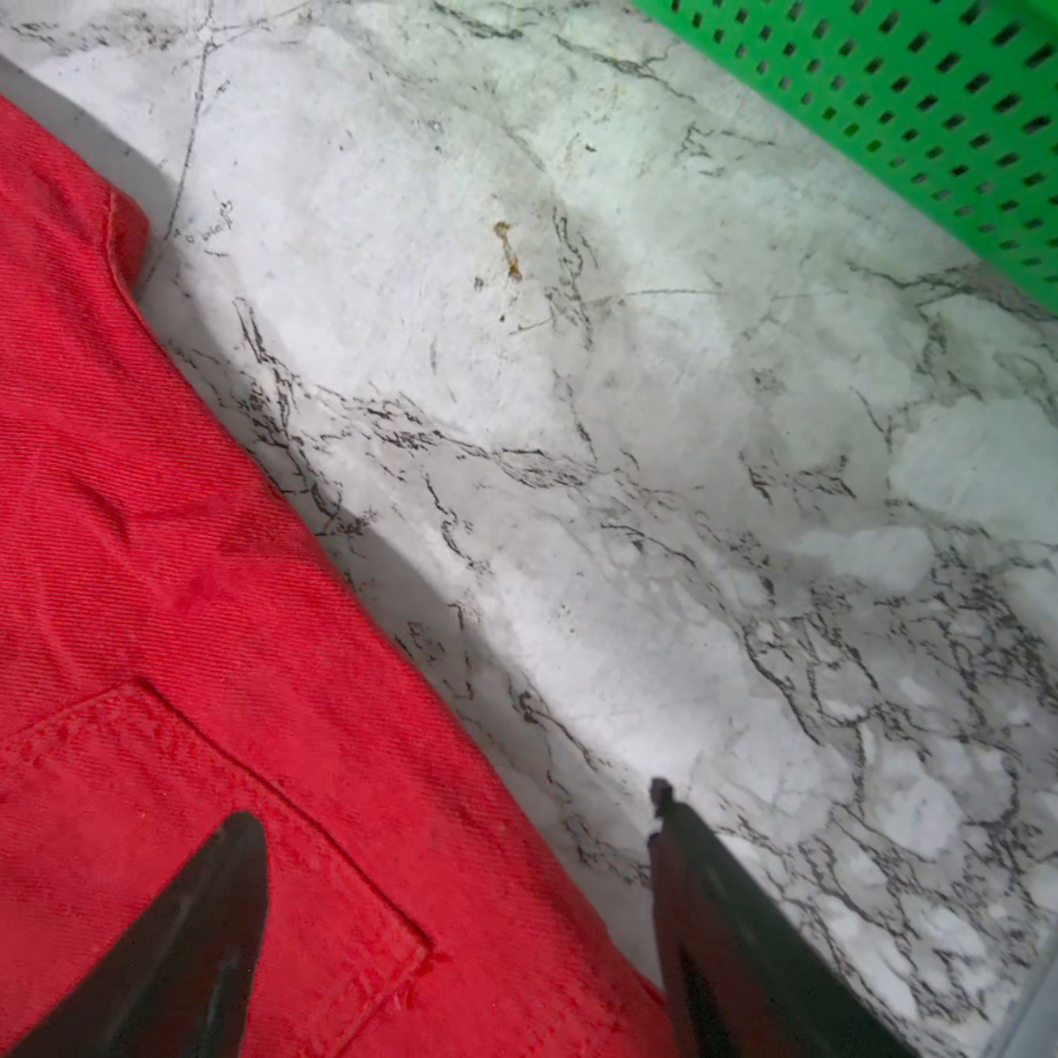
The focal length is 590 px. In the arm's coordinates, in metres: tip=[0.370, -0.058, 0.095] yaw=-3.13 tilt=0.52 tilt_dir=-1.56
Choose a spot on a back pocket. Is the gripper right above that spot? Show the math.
Back pocket: pixel (143, 860)
Where the gripper would land: (459, 717)
Offset right in the image ≈ -0.093 m
Offset up in the image ≈ -0.041 m
Image right, in the arm's axes = (cos(yaw), sin(yaw)) = (cos(-3.13), sin(-3.13)) = (-1.000, -0.012)
Image up, in the arm's axes = (-sin(yaw), cos(yaw)) = (0.012, -1.000)
Move = offset right · image right + offset up · image up = -0.093 · (-1.000, -0.012) + (-0.041) · (0.012, -1.000) = (0.093, 0.042) m
Target = tip + move = (0.370, -0.058) + (0.093, 0.042) = (0.463, -0.016) m
Length of the move = √(0.093² + 0.042²) = 0.102 m
Lined up (within 0.02 m)? 0.102 ≥ 0.02, so no
